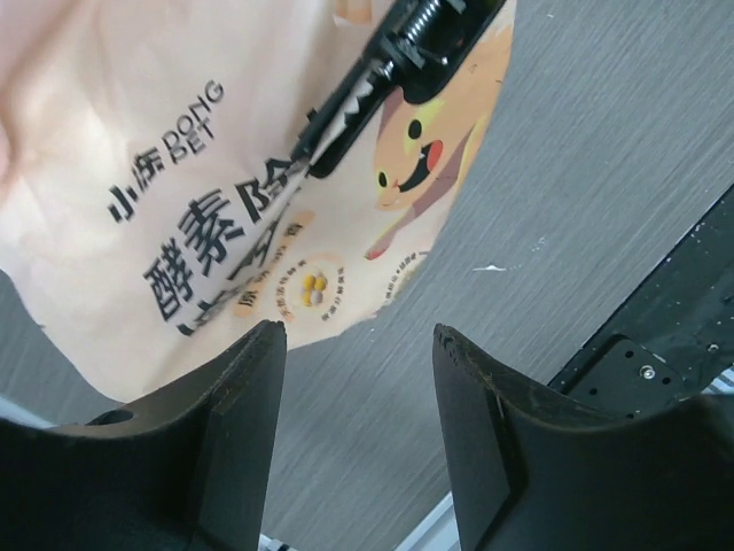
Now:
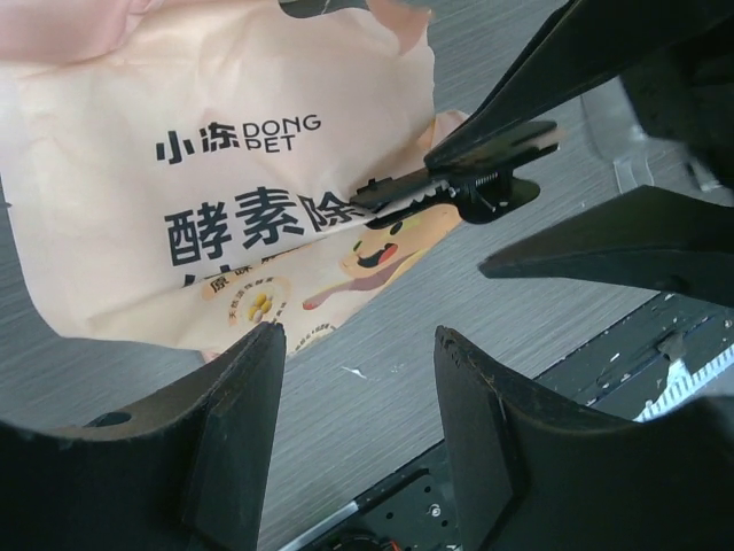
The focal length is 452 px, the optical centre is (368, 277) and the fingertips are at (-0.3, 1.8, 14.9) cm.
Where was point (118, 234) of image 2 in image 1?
[120, 311]
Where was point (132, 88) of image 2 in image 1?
[59, 170]
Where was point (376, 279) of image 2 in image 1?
[442, 184]
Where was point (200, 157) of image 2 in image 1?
[145, 199]
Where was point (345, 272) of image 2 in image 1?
[393, 209]
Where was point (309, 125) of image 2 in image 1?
[213, 97]
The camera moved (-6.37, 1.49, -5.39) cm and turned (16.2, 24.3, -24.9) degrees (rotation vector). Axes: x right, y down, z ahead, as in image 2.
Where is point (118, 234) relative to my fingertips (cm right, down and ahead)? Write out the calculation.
Same point in image 1: (120, 311)
Lens distortion: small
With the camera's turn undone = (120, 311) rotated by (-16.2, -24.3, 24.9) degrees = (-264, 268)
Disparity in x = -264 - 118 = -382 px
Pixels from centre = -264 - 368 = -632 px
Depth = (focal length · move right - pixels from centre · move ahead) / disparity = (452 · (-6.37) - (-632) · (-5.39)) / (-382) = (-2879.24 - 3406.48) / (-382) = -6285.72 / (-382) = 16.5 cm
Right of the camera = (x - centre x) · depth / focal length = (118 - 368) · 16.5 / 452 = -9.1 cm
Down from the camera = (y - centre y) · depth / focal length = (234 - 277) · 16.5 / 452 = -1.6 cm
From the fingertips = (right, down, depth) - fingertips = (-9.1, -1.6, 16.5) - (-0.3, 1.8, 14.9) = (-8.8, -3.4, 1.6) cm
Between the fingers? no
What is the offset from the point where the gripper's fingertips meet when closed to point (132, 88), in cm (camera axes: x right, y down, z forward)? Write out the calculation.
Same point in image 1: (59, 170)
Lens distortion: small
With the camera's turn undone = (59, 170) rotated by (-16.2, -24.3, 24.9) degrees = (-210, 62)
Disparity in x = -210 - 132 = -342 px
Pixels from centre = -210 - 368 = -578 px
Depth = (focal length · move right - pixels from centre · move ahead) / disparity = (452 · (-6.37) - (-578) · (-5.39)) / (-342) = (-2879.24 - 3115.42) / (-342) = -5994.66 / (-342) = 17.5 cm
Right of the camera = (x - centre x) · depth / focal length = (132 - 368) · 17.5 / 452 = -9.1 cm
Down from the camera = (y - centre y) · depth / focal length = (88 - 277) · 17.5 / 452 = -7.3 cm
From the fingertips = (right, down, depth) - fingertips = (-9.1, -7.3, 17.5) - (-0.3, 1.8, 14.9) = (-8.8, -9.1, 2.6) cm
Between the fingers? no
